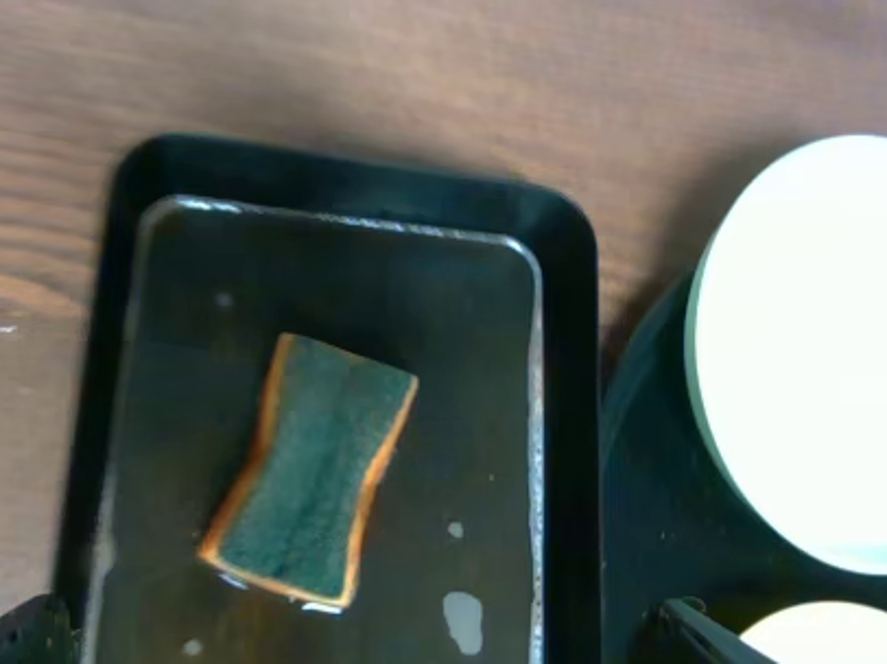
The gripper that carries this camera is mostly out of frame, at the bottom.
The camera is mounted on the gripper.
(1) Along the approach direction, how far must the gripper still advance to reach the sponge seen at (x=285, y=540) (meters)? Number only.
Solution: 0.13
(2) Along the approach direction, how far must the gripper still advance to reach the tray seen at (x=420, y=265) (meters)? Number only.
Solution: 0.23
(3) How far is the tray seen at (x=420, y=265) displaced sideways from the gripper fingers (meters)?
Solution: right 0.03
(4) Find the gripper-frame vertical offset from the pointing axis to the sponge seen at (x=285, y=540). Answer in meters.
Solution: down 0.08
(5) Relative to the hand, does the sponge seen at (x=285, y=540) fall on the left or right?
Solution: left
